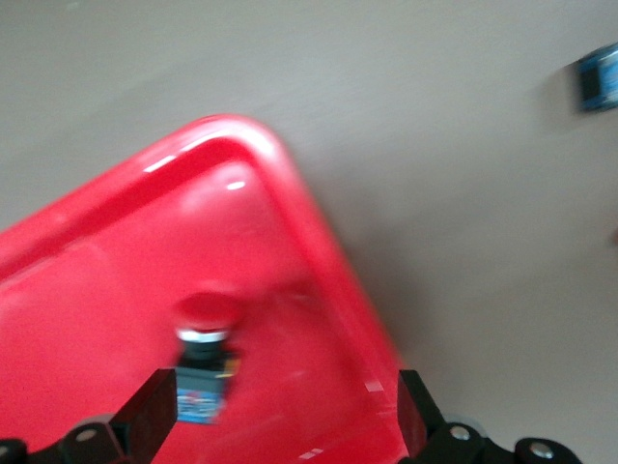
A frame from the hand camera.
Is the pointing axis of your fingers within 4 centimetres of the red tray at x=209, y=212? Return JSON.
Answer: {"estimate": false}
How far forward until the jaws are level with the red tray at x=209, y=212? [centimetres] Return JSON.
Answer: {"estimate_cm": 8.6}
